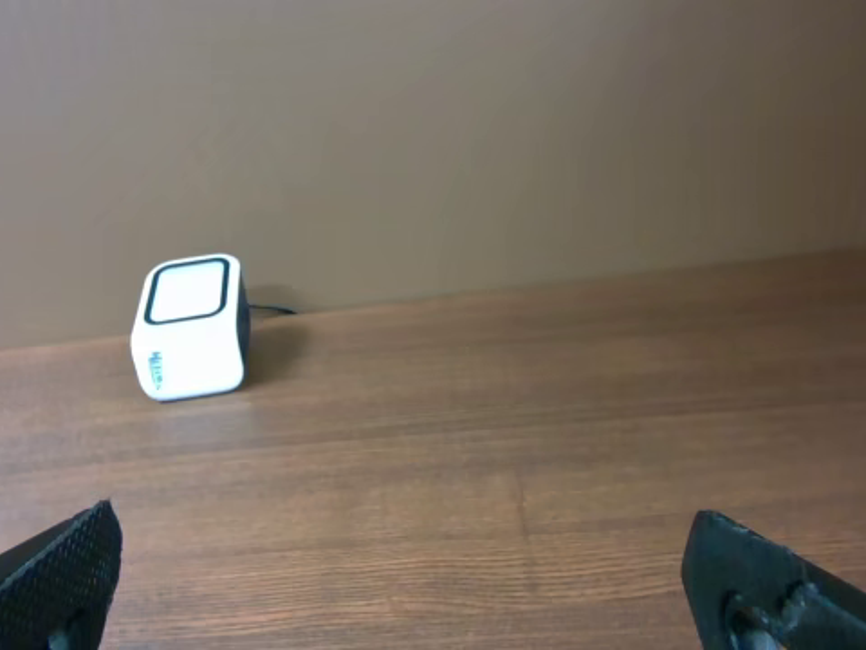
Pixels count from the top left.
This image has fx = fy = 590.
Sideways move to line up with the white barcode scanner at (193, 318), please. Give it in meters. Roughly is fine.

Something like 0.18 meters to the left.

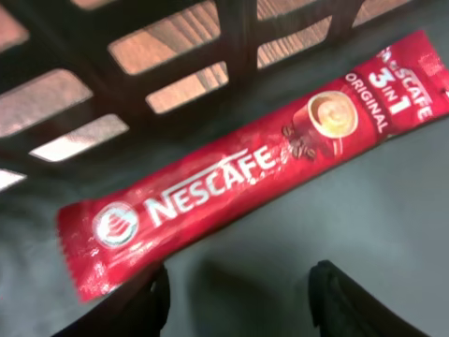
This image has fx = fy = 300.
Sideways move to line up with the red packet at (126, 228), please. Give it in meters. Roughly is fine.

Something like 0.04 meters to the left.

